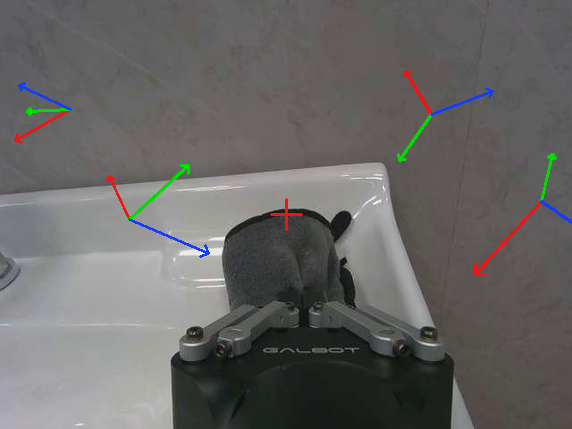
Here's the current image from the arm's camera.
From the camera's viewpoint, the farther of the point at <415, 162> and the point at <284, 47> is the point at <415, 162>.
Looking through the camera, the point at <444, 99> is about 12.3 inches away.
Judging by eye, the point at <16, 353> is 11.7 inches from the camera.
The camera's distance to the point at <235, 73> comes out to 12.1 inches.
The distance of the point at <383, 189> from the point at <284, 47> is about 5.9 inches.
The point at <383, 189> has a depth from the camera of 12.2 inches.
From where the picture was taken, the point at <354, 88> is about 12.2 inches away.
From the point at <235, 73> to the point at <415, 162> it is 7.5 inches.
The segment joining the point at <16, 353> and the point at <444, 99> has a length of 17.1 inches.
